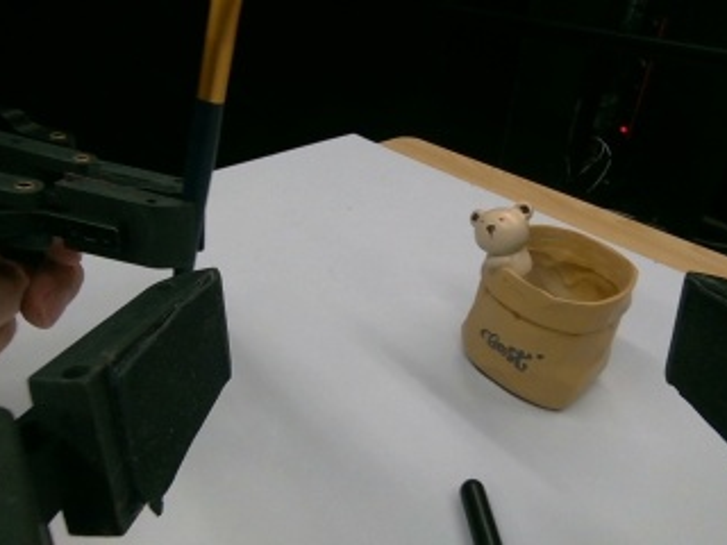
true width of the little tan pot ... 7 centimeters
